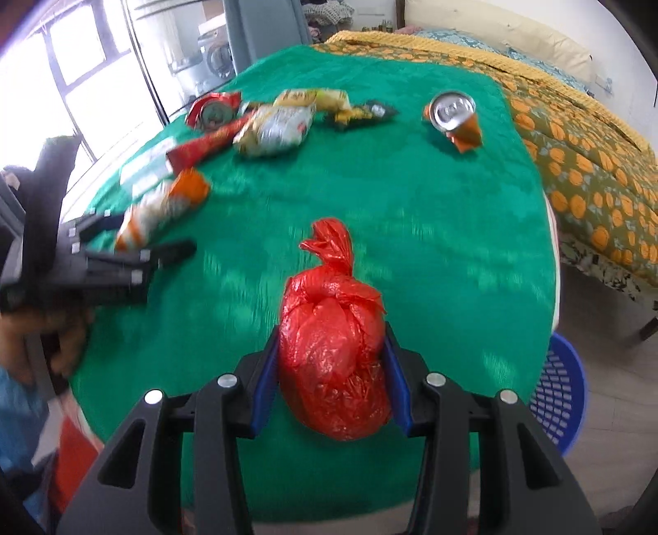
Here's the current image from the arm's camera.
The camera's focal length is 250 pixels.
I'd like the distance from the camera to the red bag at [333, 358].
approx. 0.087 m
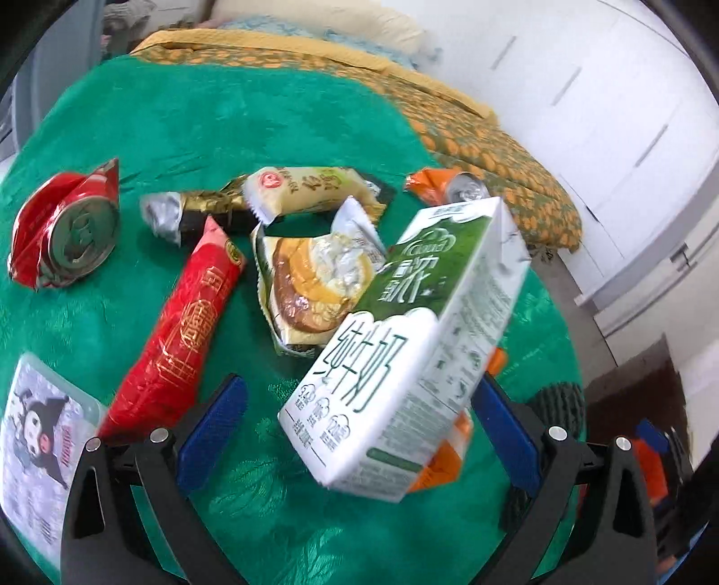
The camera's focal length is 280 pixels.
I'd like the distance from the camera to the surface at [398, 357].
approx. 0.079 m
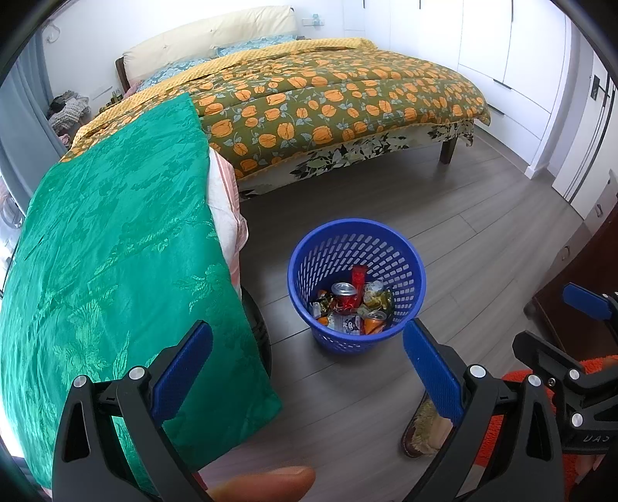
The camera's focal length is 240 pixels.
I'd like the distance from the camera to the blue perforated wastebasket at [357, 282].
approx. 0.552 m
